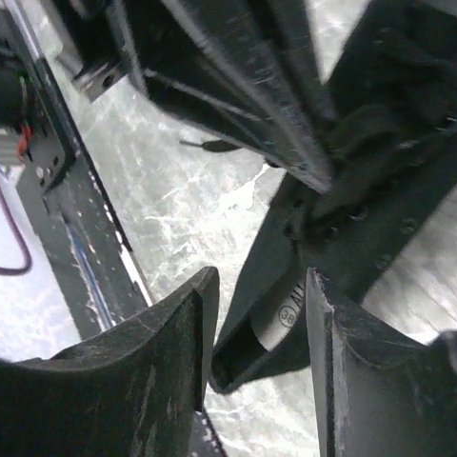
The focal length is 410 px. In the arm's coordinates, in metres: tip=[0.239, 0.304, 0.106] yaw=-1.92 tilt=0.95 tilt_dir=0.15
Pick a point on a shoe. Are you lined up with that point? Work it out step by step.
Shoe: pixel (447, 142)
Where the gripper would land if lowered vertically: (318, 262)
Offset right in the image: about 0.052 m
Offset up in the image: about 0.051 m
Image right, in the arm's axes = (cos(yaw), sin(yaw)) = (cos(-1.92), sin(-1.92)) = (-0.342, -0.940)
Image up, in the arm's axes = (-sin(yaw), cos(yaw)) = (0.940, -0.342)
Move = offset right * image right + offset up * image up = 0.052 * (-0.342, -0.940) + 0.051 * (0.940, -0.342) = (0.030, -0.066) m
Goal = tip + move = (0.239, 0.304) + (0.030, -0.066) = (0.269, 0.238) m
Length of the move = sqrt(0.030^2 + (-0.066)^2) = 0.072 m
Lined up (within 0.02 m)? 0.072 >= 0.02, so no
